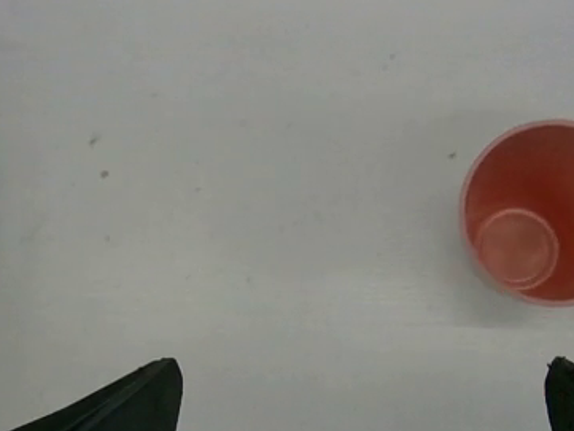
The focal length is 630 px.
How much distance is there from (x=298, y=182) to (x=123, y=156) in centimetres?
12.8

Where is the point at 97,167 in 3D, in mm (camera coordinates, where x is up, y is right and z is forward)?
(33, -133, 470)

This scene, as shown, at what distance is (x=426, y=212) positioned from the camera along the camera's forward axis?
414mm

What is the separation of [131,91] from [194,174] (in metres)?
0.079

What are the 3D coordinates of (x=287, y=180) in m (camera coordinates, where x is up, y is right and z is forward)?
(0.023, 0.001, 0.438)

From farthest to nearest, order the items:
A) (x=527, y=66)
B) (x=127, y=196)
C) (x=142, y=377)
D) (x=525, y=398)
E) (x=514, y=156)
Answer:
(x=127, y=196) > (x=527, y=66) > (x=525, y=398) > (x=514, y=156) > (x=142, y=377)

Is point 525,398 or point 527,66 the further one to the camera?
point 527,66

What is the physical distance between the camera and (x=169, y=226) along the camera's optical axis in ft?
1.478

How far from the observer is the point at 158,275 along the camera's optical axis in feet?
1.463

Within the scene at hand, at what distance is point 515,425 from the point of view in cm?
37.8

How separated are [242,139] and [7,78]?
0.187 metres

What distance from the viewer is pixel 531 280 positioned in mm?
384

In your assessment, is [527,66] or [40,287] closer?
[527,66]

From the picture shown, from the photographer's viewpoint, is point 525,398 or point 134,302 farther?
point 134,302

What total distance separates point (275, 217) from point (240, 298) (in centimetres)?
6.0

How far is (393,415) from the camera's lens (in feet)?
1.296

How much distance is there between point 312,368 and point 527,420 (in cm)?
14.4

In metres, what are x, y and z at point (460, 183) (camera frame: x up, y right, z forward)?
(0.021, 0.116, 0.413)

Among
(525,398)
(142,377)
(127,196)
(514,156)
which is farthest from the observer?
(127,196)

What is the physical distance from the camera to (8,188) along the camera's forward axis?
18.97 inches

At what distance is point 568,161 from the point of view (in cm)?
31.1

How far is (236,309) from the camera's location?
0.430m

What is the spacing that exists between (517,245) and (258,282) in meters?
0.174
